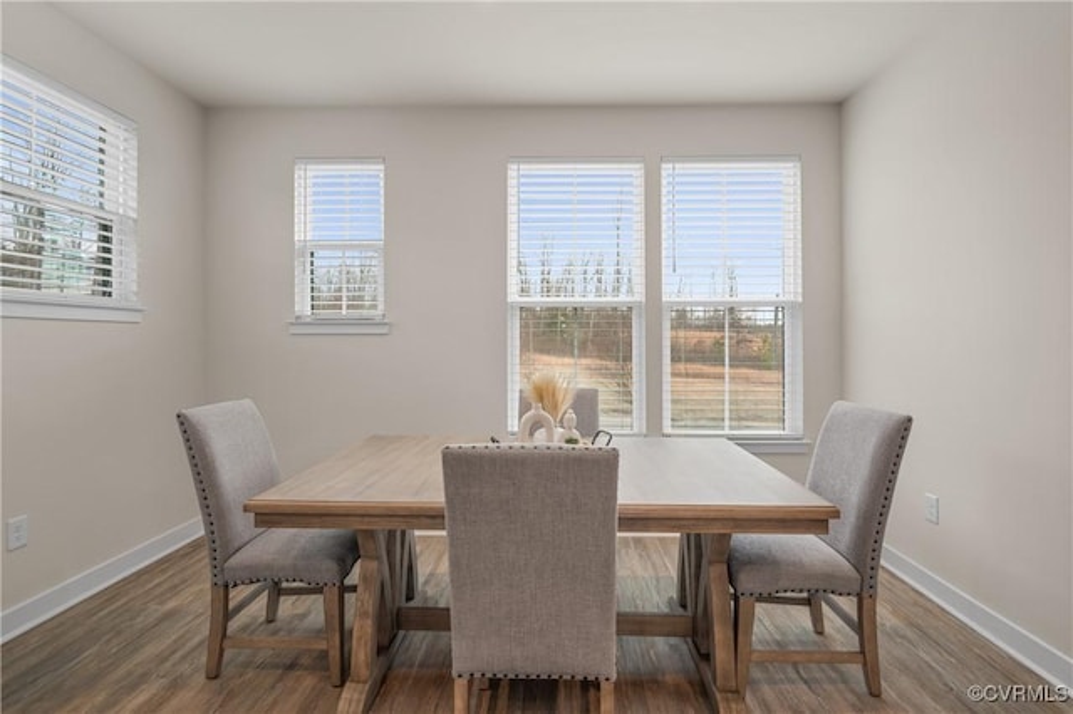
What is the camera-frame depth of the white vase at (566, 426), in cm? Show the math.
Opposite edges: (568, 408), (568, 444)
True size across the view ≈ 13.6 cm
Size in pixels = 444 - 408 = 36 px
Focal length ≈ 590 px
Depth = focal length · true size / size in pixels = 590 · 13.6 / 36 = 222.9 cm
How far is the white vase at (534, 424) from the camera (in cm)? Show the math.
Opposite edges: (518, 428), (556, 428)
True size across the view ≈ 14.3 cm
Size in pixels = 556 - 518 = 38 px
Depth = focal length · true size / size in pixels = 590 · 14.3 / 38 = 222.0 cm
